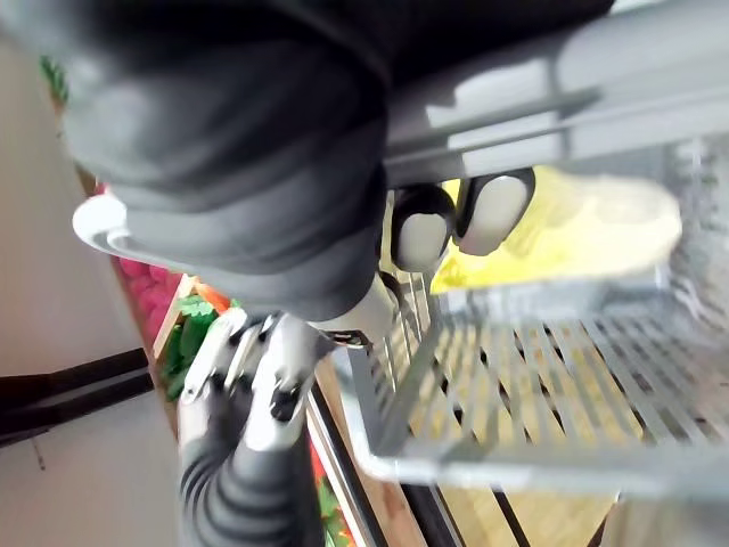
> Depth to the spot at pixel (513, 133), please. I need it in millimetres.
Measured from the camera, the spot at pixel (513, 133) is 78mm away.
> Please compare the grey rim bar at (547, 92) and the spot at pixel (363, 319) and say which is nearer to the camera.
Of the grey rim bar at (547, 92) and the spot at pixel (363, 319), the camera is closer to the grey rim bar at (547, 92).
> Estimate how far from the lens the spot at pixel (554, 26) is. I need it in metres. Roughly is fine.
Relative to the camera, the spot at pixel (554, 26) sits at a depth of 0.06m.
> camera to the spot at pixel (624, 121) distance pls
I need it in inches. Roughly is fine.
The estimated depth of the spot at pixel (624, 121) from the camera is 3in.
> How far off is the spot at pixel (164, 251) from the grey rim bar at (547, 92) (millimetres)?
The direct distance between the grey rim bar at (547, 92) and the spot at pixel (164, 251) works out to 82mm.
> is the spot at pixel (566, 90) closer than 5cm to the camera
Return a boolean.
false
